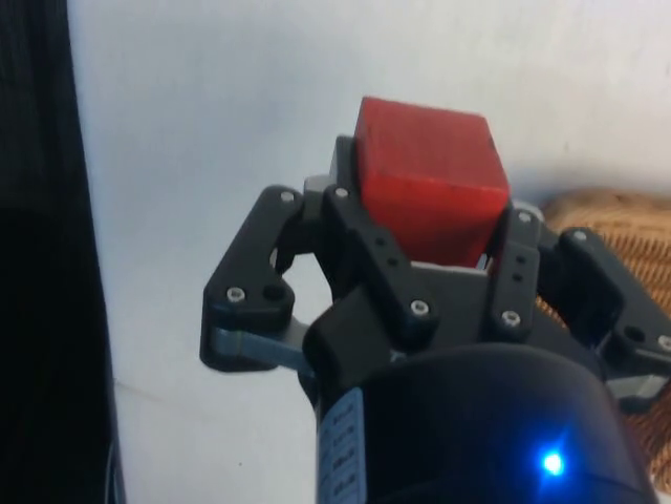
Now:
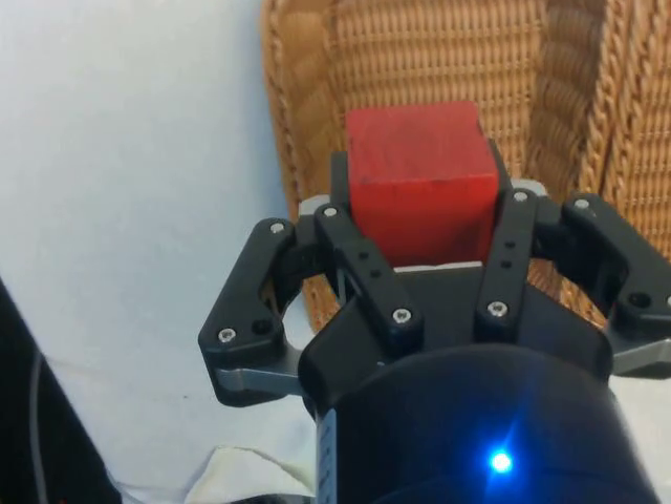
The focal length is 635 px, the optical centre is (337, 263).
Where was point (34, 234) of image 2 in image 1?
[169, 320]
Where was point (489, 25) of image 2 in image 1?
out of view
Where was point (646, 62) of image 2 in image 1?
out of view
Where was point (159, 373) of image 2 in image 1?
[227, 444]
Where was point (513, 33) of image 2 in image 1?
out of view
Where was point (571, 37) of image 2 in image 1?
out of view
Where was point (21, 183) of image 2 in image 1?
[182, 279]
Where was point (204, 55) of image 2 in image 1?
hidden
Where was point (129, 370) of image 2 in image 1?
[198, 438]
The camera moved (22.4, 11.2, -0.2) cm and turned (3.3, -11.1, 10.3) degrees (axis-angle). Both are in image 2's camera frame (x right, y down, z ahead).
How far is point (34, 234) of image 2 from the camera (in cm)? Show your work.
In image 1: (169, 320)
Lens distortion: small
With the camera's turn undone = (169, 320) rotated by (-3.3, 11.1, -10.3) degrees = (310, 372)
Disparity in x = 310 - 34 = 276 px
Pixels from centre = 310 - 337 = -27 px
Depth = (focal length × move right - pixels from centre × move ahead) / disparity = (635 × 22.4 - (-27) × (-0.2)) / 276 = (14224 - 5.4) / 276 = 14218.6 / 276 = 51.5 cm
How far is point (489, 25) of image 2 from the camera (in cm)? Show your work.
In image 1: out of view, so can't triangulate
Estimated depth ≈ 39.5 cm
